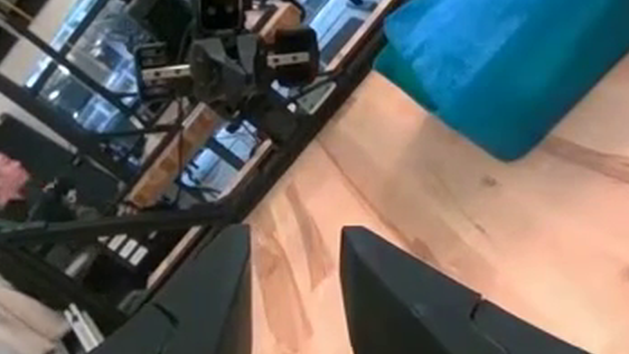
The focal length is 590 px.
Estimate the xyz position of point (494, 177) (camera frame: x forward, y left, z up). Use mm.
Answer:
(413, -120, 0)

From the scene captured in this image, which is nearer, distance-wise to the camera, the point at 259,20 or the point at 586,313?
the point at 586,313

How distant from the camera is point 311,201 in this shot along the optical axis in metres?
0.64

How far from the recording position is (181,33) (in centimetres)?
60.6

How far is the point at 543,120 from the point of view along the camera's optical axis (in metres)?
0.39

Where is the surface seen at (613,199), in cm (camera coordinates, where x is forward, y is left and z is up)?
(32.2, -15.4, -1.1)

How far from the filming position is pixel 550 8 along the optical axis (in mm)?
365

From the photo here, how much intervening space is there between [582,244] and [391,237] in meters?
0.17

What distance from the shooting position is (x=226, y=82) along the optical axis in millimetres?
566

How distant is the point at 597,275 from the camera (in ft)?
0.99

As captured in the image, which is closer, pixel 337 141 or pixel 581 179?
pixel 581 179

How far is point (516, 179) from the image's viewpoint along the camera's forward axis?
0.39 metres

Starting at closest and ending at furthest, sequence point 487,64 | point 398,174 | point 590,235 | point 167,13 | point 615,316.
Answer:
point 615,316 < point 590,235 < point 487,64 < point 398,174 < point 167,13

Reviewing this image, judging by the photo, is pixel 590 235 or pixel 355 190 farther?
pixel 355 190

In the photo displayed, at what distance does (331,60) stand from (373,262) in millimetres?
763

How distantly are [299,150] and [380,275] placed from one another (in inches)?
27.23

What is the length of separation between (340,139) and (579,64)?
33.9cm

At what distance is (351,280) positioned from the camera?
10.3 cm

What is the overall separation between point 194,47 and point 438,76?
23.6 cm

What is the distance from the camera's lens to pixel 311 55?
615 millimetres

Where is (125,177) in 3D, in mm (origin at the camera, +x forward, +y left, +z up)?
(1973, 652, -3)

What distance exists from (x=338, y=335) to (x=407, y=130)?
0.21 m

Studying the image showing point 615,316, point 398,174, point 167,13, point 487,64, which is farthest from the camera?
point 167,13
